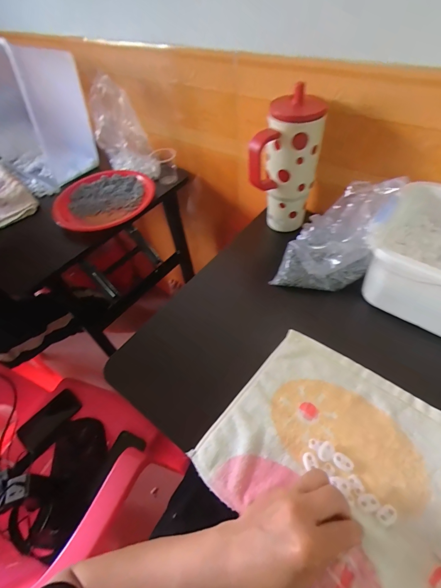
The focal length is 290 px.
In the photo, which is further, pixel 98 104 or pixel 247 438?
pixel 98 104

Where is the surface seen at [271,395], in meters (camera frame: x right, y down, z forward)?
(0.067, 0.133, 0.380)

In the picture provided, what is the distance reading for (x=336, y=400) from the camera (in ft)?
1.211

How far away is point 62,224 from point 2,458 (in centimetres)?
66.5

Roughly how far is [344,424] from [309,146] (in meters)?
0.400

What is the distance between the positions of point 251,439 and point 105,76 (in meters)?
0.826

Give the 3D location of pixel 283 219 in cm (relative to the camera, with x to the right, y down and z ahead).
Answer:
(12.0, -14.1, 55.1)

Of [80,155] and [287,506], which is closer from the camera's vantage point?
[287,506]

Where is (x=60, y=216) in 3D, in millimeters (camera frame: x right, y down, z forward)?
(-378, -182, 688)

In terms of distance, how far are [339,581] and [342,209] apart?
0.435 m

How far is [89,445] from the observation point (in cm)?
76.8

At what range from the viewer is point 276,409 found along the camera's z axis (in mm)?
369

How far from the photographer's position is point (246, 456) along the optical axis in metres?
0.336

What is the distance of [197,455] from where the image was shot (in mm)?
344

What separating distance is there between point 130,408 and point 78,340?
68.4cm

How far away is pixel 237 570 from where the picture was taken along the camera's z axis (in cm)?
25.4

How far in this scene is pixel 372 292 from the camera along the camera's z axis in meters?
0.431

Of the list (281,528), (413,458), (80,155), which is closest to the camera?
(281,528)

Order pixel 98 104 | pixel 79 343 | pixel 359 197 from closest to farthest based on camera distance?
1. pixel 359 197
2. pixel 98 104
3. pixel 79 343

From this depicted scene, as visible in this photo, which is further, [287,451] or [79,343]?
[79,343]

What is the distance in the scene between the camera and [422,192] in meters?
0.448

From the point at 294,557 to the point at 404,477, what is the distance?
15.7 centimetres

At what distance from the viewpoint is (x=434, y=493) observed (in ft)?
0.995
